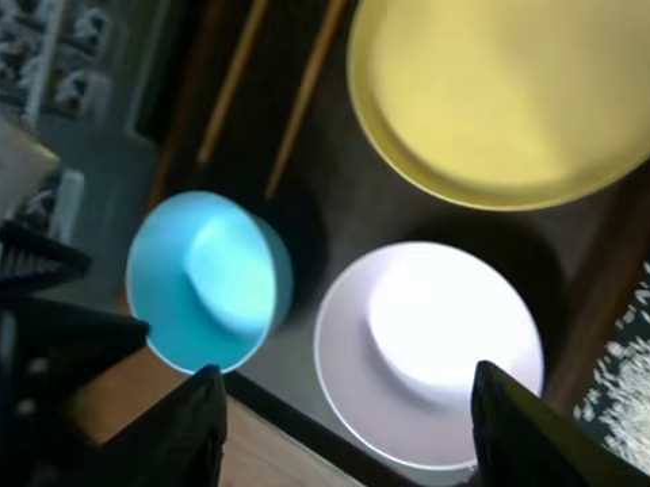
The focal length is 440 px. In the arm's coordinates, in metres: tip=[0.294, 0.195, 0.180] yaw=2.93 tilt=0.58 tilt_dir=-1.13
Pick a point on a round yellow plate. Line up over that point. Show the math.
Round yellow plate: pixel (523, 95)
Where the gripper would land: (454, 306)
Error right in the picture ≈ 0.040 m
Error up in the picture ≈ 0.125 m
Picture right, in the arm's axes = (cos(yaw), sin(yaw)) = (cos(2.93), sin(2.93)) = (-0.978, 0.210)
Picture up, in the arm's axes = (-sin(yaw), cos(yaw)) = (-0.210, -0.978)
Move = error right × picture right + error up × picture up = 0.040 × (-0.978, 0.210) + 0.125 × (-0.210, -0.978) = (-0.065, -0.114) m
Target = tip + move = (0.294, 0.195) + (-0.065, -0.114) = (0.229, 0.081) m
Length of the move = √((-0.065)² + (-0.114)²) = 0.131 m
Already lined up (within 0.02 m)? 0.131 ≥ 0.02, so no
